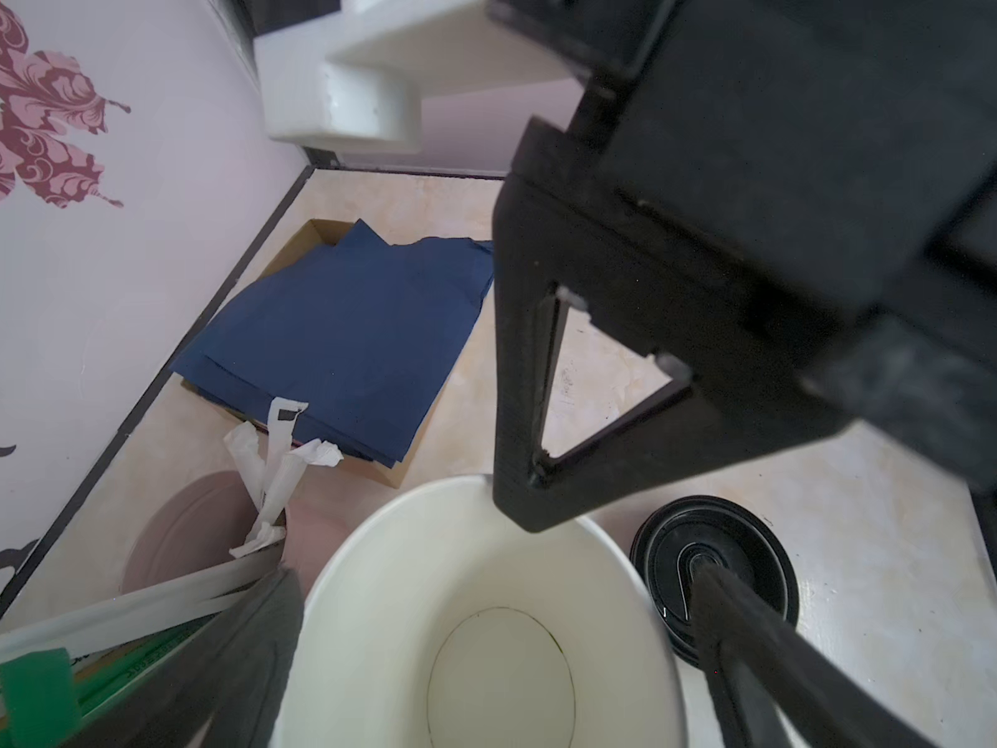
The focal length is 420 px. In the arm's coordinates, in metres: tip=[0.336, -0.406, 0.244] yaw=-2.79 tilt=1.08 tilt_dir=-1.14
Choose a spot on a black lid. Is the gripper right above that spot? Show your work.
Black lid: at (702, 531)
Where the gripper would land: (541, 644)
Error right in the picture ≈ 0.112 m
Error up in the picture ≈ 0.058 m
Picture right, in the arm's axes = (cos(yaw), sin(yaw)) = (cos(-2.79), sin(-2.79)) = (-0.939, -0.344)
Picture up, in the arm's axes = (-sin(yaw), cos(yaw)) = (0.344, -0.939)
Move = error right × picture right + error up × picture up = 0.112 × (-0.939, -0.344) + 0.058 × (0.344, -0.939) = (-0.085, -0.093) m
Goal = tip + move = (0.336, -0.406) + (-0.085, -0.093) = (0.251, -0.499) m
Distance to move = √((-0.085)² + (-0.093)²) = 0.126 m
Lined up (within 0.02 m)? 0.126 ≥ 0.02, so no
